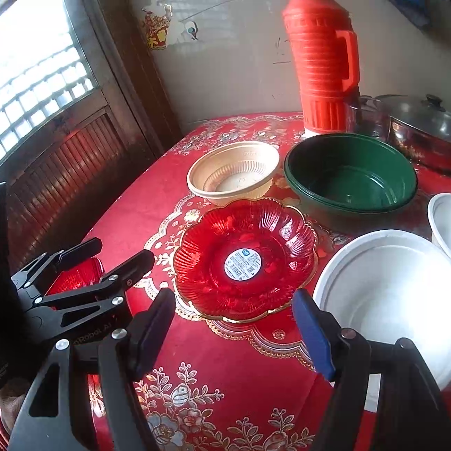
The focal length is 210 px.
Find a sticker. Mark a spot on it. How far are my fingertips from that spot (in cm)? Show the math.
Where the fingertips would meet: pixel (235, 293), depth ≈ 12.9 cm
Sticker: pixel (244, 264), depth ≈ 24.6 cm
Ahead = object depth − fingertip depth = 24.6 − 12.9 = 11.7 cm
Right of the fingertips ≈ 1.1 cm
Down from the fingertips ≈ -0.2 cm
Total distance = √(ahead² + right² + down²) = √(11.7² + 1.1² + (-0.2)²) = 11.8 cm
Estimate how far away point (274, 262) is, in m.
0.238
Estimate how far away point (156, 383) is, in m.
0.175
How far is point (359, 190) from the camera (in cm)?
27.0
